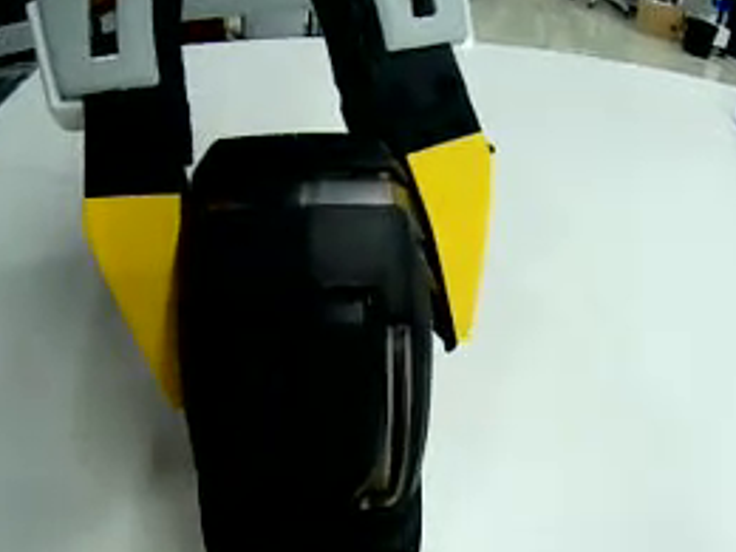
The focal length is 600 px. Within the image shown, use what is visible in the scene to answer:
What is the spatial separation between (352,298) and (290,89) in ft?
1.004

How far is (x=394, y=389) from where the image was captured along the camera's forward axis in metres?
0.094

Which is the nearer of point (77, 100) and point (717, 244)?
point (77, 100)

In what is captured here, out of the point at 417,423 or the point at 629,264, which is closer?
the point at 417,423

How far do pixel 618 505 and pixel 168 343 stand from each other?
124 millimetres

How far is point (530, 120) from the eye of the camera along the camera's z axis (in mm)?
353

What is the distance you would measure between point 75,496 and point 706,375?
0.679 ft

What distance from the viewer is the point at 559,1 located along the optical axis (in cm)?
411.5

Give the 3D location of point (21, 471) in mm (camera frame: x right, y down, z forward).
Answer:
(-97, 53, 142)

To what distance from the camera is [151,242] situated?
0.114 m

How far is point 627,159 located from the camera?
323 mm

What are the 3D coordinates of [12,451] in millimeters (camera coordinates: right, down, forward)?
(-102, 49, 146)

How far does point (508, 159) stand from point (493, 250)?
86 mm

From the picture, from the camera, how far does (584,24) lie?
142.11 inches

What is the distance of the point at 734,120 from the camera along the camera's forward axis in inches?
16.66

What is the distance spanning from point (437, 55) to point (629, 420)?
121 millimetres

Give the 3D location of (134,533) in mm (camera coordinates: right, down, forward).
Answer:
(-58, 63, 131)

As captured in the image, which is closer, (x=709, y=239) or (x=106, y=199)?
(x=106, y=199)

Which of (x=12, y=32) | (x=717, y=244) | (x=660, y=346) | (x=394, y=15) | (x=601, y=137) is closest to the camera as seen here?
(x=394, y=15)

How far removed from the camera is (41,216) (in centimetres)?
24.6

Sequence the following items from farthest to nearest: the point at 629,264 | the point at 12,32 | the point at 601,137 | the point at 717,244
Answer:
1. the point at 12,32
2. the point at 601,137
3. the point at 717,244
4. the point at 629,264

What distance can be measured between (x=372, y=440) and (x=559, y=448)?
0.298 feet

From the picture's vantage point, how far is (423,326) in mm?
98
